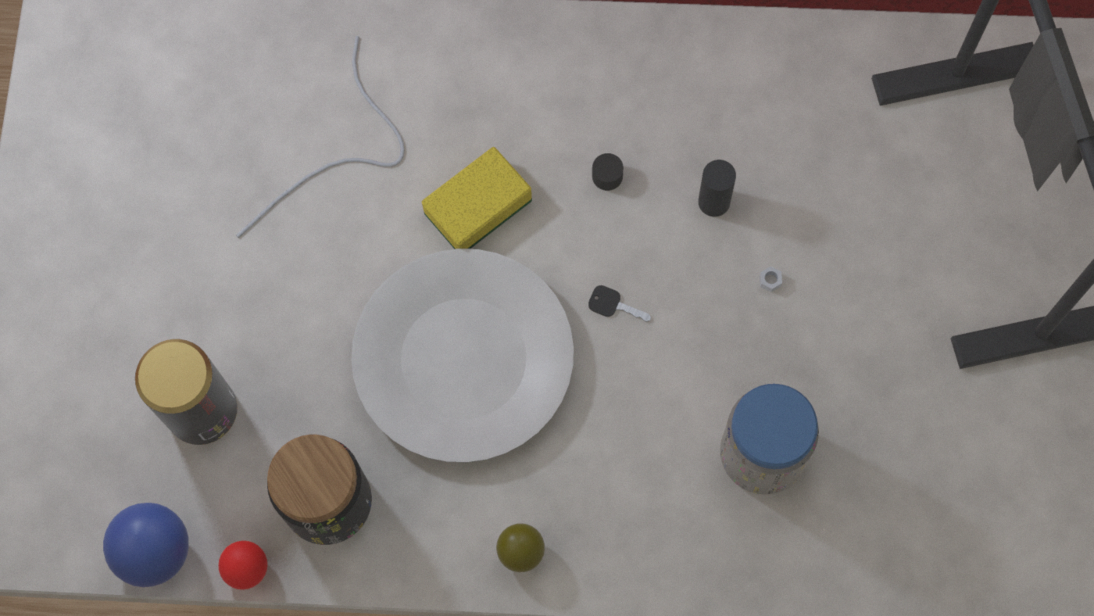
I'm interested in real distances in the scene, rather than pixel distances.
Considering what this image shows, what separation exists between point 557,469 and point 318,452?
226mm

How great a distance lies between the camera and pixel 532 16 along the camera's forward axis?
5.590 ft

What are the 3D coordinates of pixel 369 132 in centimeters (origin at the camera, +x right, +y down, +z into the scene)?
(-17.2, -16.9, 166.9)

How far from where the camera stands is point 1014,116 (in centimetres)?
148.9

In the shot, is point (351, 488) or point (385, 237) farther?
point (385, 237)

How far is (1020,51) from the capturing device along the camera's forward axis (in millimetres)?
1668

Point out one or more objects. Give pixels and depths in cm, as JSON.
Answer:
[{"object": "cap", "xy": [607, 171], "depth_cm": 162.7}, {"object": "ball", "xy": [242, 564], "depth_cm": 149.8}]

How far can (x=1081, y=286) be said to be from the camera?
143.9cm

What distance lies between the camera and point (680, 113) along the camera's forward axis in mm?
1668

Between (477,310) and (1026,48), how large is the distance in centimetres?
58.9

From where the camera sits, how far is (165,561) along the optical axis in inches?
58.42

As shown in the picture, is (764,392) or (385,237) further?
(385,237)

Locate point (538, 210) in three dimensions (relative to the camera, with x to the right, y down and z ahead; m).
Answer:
(-0.008, -0.092, 1.640)

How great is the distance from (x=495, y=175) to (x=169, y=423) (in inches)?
14.85

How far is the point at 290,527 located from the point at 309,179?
0.345 m

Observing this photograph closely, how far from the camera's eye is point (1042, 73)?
1.412m

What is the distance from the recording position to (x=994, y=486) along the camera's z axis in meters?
1.549
